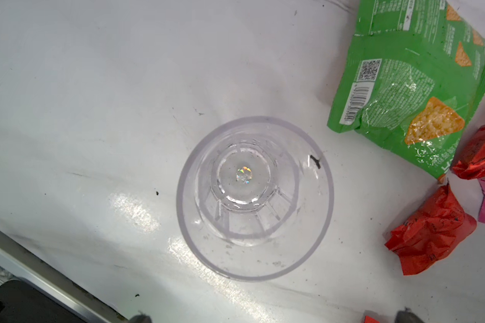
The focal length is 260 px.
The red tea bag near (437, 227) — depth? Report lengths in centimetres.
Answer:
Around 23.5cm
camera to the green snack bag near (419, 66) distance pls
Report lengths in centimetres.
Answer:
Around 18.7cm
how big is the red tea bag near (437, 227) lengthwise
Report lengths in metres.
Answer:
Around 0.074m
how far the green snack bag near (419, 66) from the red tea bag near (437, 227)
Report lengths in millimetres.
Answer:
Around 136mm
